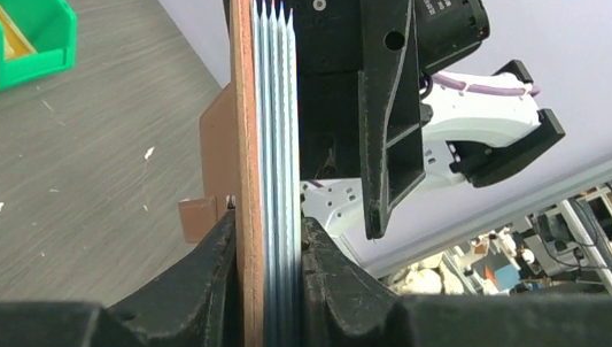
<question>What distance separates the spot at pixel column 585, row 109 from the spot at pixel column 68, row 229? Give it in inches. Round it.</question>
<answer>31 inches</answer>
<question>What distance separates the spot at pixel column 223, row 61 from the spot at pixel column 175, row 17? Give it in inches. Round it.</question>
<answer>5 inches</answer>
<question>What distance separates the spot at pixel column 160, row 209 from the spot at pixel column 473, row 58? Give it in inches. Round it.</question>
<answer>22 inches</answer>
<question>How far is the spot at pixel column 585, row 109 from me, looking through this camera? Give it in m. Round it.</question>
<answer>0.81 meters</answer>
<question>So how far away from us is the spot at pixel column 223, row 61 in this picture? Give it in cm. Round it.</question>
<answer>92 centimeters</answer>
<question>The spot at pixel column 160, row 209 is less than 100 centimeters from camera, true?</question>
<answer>Yes</answer>
